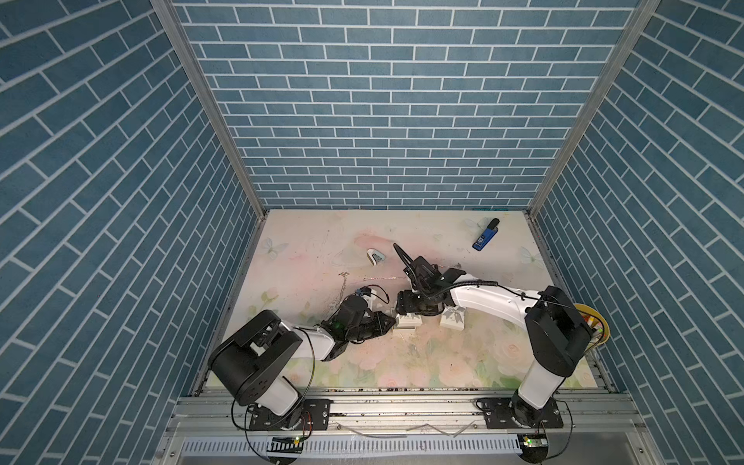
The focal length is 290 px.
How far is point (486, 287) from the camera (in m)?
0.583
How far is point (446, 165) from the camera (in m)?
1.096
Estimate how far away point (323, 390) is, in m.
0.816
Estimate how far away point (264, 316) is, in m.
0.506
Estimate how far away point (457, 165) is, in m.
1.096
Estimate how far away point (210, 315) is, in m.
0.923
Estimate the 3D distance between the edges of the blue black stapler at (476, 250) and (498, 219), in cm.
15.8
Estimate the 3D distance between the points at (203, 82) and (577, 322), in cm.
111.8
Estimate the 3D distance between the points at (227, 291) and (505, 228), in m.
1.104
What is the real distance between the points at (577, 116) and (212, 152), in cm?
121.8
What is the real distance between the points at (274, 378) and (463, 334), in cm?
60.4
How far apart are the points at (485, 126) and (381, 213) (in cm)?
51.7
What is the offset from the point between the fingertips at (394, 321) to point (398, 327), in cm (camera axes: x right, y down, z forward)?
1.1, 1.3, -1.6
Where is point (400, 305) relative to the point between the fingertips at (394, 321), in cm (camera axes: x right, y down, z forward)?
1.6, -7.0, -8.1
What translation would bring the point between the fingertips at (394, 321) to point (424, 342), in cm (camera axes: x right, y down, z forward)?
9.2, 6.2, -0.4
